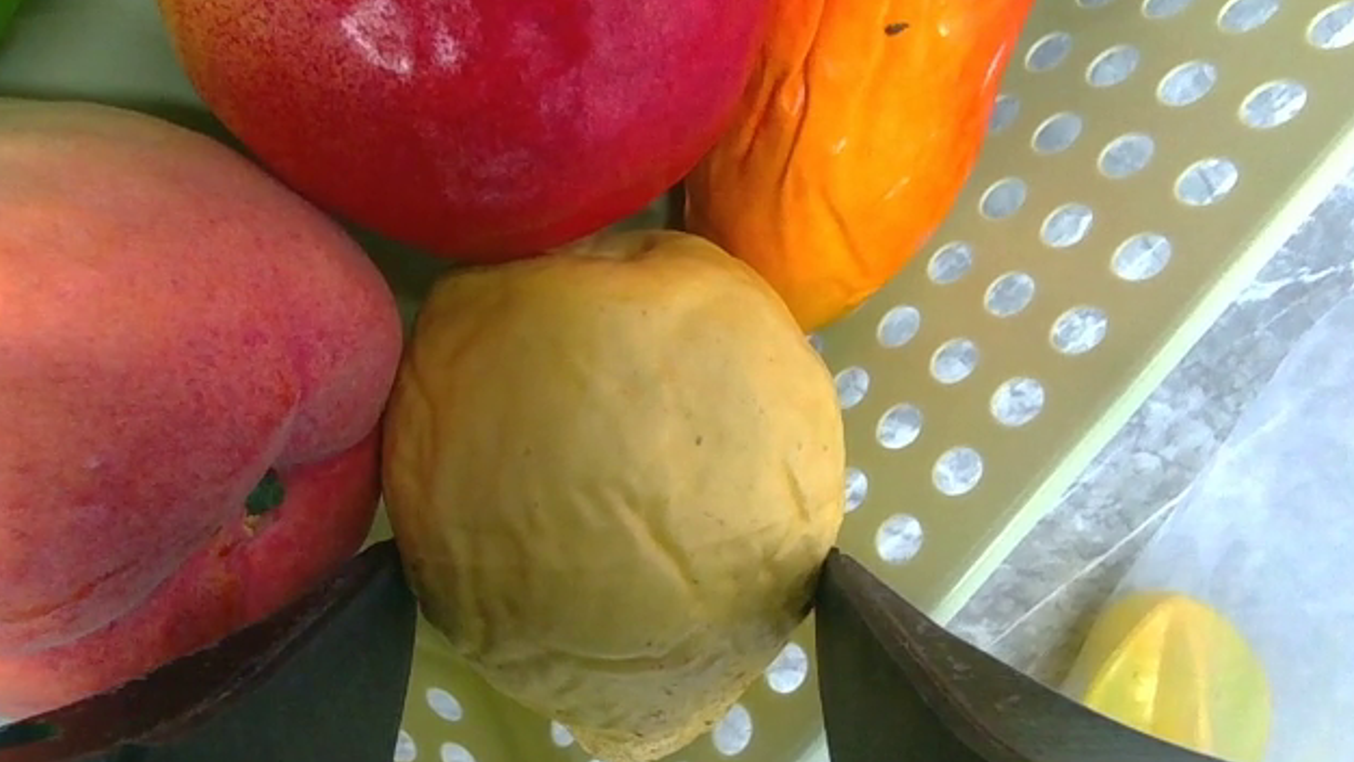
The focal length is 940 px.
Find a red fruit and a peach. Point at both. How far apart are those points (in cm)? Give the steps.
Red fruit: pixel (479, 79), depth ≈ 9.7 cm
Peach: pixel (70, 330), depth ≈ 8.9 cm
Offset in the image plane ≈ 4.7 cm
Depth offset = 9.7 − 8.9 = 0.8 cm
Distance = √(offset in the image plane² + depth offset²) = √(4.7² + 0.8²) = 4.8 cm
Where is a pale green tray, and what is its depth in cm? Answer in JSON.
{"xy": [1058, 323], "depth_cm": 15.3}
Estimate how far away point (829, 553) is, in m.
0.14
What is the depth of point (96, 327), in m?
0.09
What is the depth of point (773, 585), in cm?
12.8
